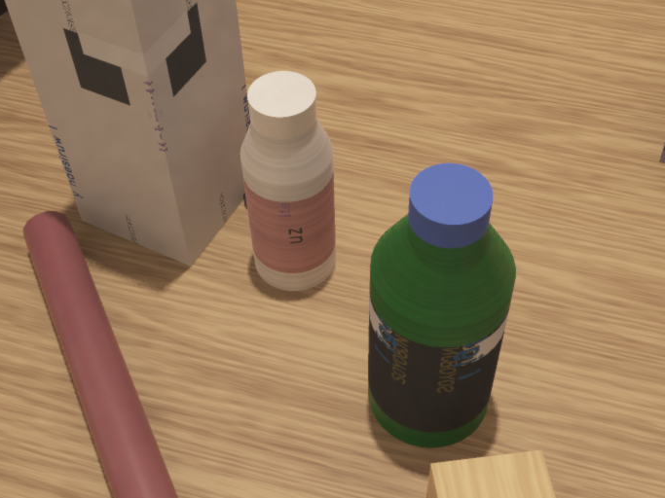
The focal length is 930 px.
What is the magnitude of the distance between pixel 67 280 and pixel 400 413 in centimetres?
17.7

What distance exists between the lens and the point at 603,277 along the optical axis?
48.4 centimetres

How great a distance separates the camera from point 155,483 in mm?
391

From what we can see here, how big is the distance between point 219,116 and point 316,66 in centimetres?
14.9

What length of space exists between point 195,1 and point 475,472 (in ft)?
0.758

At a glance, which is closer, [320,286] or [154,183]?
[154,183]

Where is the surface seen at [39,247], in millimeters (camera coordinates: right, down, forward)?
(-149, -1, 474)

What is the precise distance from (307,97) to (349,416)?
14.9 cm

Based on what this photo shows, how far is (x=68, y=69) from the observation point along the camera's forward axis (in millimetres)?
416

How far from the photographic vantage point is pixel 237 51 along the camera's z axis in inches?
17.88

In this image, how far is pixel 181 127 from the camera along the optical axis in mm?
432

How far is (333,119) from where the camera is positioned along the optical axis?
56.3 cm

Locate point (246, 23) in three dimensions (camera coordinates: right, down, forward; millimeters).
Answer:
(-58, -152, 623)

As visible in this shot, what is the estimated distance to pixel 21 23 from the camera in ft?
1.337

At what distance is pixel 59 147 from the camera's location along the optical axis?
0.469 metres

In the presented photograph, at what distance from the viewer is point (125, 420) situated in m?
0.409

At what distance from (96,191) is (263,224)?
0.098 metres

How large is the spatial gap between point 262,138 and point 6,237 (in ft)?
0.597

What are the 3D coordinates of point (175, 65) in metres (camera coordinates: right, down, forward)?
(-0.069, -0.081, 0.408)
